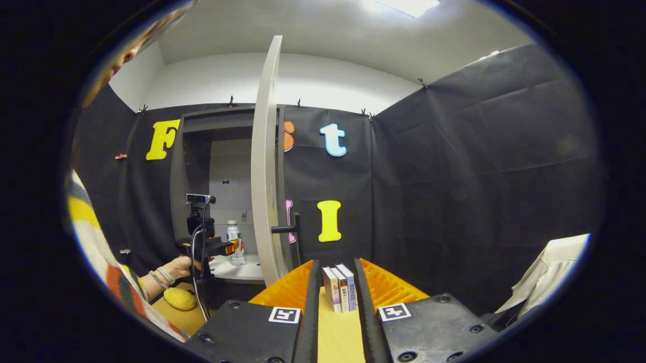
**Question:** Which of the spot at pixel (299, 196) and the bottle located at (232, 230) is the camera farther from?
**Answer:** The spot at pixel (299, 196)

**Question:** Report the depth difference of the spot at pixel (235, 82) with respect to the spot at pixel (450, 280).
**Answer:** 57.6cm

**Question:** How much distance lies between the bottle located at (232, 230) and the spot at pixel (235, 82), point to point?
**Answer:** 128.7cm

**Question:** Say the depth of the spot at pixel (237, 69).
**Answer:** 114.6cm

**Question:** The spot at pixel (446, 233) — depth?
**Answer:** 64.5cm

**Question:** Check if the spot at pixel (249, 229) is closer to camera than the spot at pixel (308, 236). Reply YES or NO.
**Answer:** YES

